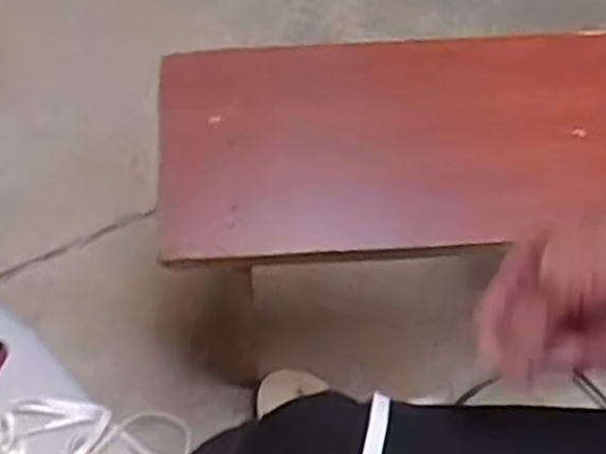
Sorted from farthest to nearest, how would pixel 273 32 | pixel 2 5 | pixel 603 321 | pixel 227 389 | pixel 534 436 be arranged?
pixel 2 5, pixel 273 32, pixel 227 389, pixel 534 436, pixel 603 321

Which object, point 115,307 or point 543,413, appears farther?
point 115,307

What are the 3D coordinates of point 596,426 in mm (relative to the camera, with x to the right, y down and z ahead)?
(153, 104, 429)

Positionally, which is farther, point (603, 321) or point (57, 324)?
point (57, 324)

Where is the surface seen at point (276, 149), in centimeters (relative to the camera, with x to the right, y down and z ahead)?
(-2.3, -6.9, 71.6)

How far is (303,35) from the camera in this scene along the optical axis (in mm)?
1274

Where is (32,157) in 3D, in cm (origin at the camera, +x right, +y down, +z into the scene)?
(-31.7, -8.2, 93.3)

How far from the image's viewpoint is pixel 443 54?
0.797 meters

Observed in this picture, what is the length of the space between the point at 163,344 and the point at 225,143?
28.7 centimetres

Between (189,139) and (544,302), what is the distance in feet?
1.433

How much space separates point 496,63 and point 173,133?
325mm

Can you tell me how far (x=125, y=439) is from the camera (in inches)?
31.49

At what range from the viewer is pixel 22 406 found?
825mm

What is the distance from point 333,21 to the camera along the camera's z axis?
1.233 meters

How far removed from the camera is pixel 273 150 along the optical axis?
0.716m

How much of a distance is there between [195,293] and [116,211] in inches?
5.51

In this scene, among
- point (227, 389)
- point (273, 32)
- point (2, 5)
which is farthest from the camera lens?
point (2, 5)

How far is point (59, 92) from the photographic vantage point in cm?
119.0

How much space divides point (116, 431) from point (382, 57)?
1.504 feet

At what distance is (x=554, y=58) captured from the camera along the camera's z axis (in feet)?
2.598

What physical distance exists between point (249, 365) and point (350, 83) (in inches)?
13.25

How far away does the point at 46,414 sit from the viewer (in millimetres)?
818

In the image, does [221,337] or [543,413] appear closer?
[543,413]
